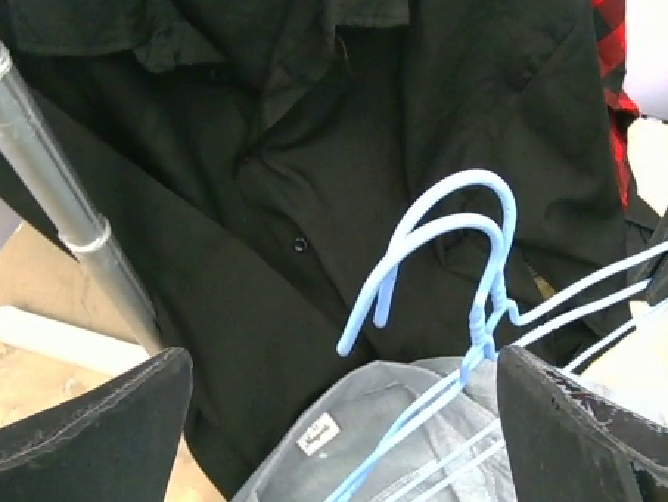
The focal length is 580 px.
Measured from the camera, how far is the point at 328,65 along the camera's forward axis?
14.47 inches

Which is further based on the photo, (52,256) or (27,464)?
(52,256)

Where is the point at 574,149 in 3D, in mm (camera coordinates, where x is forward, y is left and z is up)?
(438, -188, 79)

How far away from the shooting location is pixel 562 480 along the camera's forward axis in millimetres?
94

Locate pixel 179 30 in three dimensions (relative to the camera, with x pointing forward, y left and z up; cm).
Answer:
(34.3, 9.0, 12.8)

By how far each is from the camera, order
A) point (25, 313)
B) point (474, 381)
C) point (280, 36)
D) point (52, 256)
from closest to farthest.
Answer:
point (280, 36) → point (474, 381) → point (25, 313) → point (52, 256)

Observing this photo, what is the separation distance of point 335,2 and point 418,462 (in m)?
0.332

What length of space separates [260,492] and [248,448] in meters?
0.035

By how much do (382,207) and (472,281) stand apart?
103 mm

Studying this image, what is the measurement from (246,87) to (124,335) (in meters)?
0.277

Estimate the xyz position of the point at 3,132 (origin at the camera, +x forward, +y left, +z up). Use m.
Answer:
(0.235, 0.130, 0.047)

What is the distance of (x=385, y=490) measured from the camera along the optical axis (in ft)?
1.456

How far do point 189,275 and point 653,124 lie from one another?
25.44 inches

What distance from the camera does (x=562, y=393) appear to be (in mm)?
104

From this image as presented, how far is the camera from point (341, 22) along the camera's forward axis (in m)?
0.315

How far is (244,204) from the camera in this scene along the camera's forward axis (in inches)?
18.95

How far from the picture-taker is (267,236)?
48.2 cm

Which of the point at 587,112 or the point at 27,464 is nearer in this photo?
the point at 27,464

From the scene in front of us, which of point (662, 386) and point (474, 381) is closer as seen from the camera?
point (474, 381)

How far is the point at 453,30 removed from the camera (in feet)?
1.253

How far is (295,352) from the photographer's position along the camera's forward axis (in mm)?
447

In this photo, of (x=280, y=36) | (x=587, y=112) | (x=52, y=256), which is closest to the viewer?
(x=280, y=36)

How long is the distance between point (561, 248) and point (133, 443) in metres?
0.424
